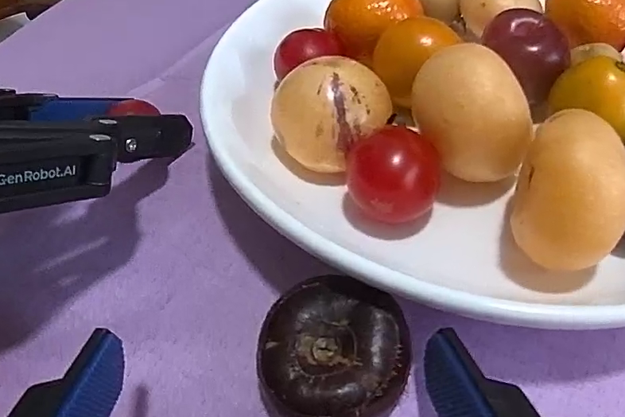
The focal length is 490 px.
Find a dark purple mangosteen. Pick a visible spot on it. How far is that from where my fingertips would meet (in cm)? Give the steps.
Where the fingertips would meet: at (276, 346), depth ≈ 12.9 cm
Dark purple mangosteen: at (334, 352), depth ≈ 12.0 cm
Forward = object depth − fingertip depth = 12.0 − 12.9 = -0.9 cm
Right of the fingertips ≈ 1.4 cm
Down from the fingertips ≈ -0.1 cm
Straight-line distance = √(forward² + right² + down²) = √((-0.9)² + 1.4² + (-0.1)²) = 1.7 cm
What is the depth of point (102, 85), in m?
0.29
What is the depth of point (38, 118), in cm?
19.9
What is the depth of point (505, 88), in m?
0.13
